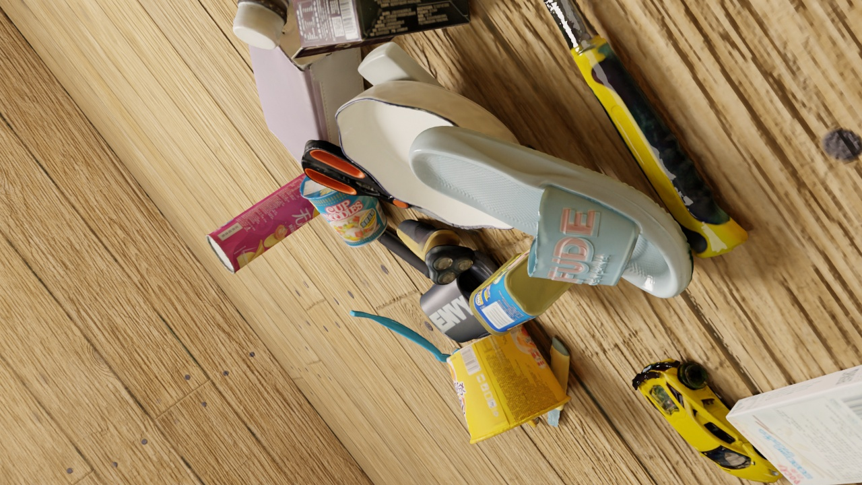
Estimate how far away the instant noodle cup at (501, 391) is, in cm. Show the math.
Edges: (461, 408), (553, 373)
Physical size across the line of sight ~ 12.5 cm
Size in the image = sqrt((553 - 461)**2 + (408 - 373)**2) = 98 px
Focal length ~ 620 px
Distance from the camera = focal length * physical size / size in the image = 620 * 12.5 / 98 = 79.1 cm
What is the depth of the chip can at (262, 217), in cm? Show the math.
Edges: (217, 256), (306, 198)
Physical size across the line of sight ~ 16.2 cm
Size in the image = sqrt((306 - 217)**2 + (256 - 198)**2) = 106 px
Distance from the camera = focal length * physical size / size in the image = 620 * 16.2 / 106 = 94.8 cm
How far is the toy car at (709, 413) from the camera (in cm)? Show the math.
Edges: (656, 362), (774, 482)
Physical size across the line of sight ~ 16.2 cm
Size in the image = sqrt((774 - 656)**2 + (482 - 362)**2) = 168 px
Distance from the camera = focal length * physical size / size in the image = 620 * 16.2 / 168 = 59.8 cm
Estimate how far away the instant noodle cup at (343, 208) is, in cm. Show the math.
Edges: (304, 177), (367, 244)
Physical size across the line of sight ~ 13.0 cm
Size in the image = sqrt((367 - 304)**2 + (244 - 177)**2) = 92 px
Distance from the camera = focal length * physical size / size in the image = 620 * 13.0 / 92 = 87.6 cm
